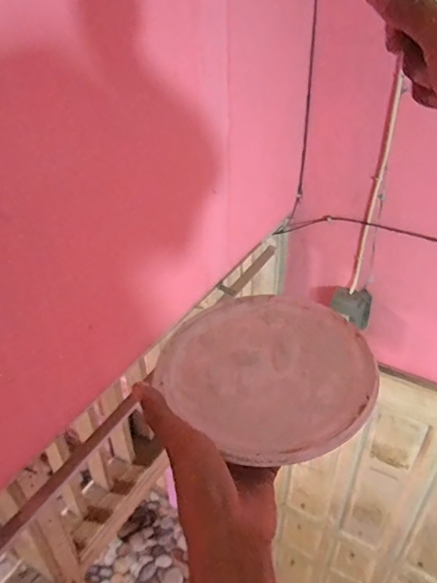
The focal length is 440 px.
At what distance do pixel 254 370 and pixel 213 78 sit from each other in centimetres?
50.4

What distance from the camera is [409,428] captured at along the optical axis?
1329 millimetres

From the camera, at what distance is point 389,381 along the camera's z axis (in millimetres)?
1269

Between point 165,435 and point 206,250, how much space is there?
546 millimetres

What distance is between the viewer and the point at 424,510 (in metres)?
1.479

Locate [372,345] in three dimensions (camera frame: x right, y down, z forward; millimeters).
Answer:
(443, 156, 1274)

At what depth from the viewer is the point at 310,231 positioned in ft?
3.957

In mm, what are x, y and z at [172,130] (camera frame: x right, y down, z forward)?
(-65, -231, 635)

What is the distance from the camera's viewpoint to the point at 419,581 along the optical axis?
1714mm

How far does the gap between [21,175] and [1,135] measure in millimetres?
43

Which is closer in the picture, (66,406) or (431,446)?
(66,406)

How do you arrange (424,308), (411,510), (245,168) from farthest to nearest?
1. (411,510)
2. (424,308)
3. (245,168)

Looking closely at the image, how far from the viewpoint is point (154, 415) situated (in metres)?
0.305

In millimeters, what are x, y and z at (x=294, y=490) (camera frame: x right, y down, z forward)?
(305, 792, 1790)

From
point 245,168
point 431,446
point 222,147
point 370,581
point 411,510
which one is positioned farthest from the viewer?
point 370,581

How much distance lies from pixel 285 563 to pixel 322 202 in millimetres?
1860

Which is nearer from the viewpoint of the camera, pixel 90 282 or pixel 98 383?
pixel 90 282

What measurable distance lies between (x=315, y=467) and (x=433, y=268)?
904 mm

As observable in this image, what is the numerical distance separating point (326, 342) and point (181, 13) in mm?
475

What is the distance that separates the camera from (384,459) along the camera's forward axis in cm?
145.1

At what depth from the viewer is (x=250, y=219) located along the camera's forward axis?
1.050 m

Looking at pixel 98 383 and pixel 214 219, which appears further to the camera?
pixel 214 219

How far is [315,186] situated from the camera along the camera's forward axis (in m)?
1.125
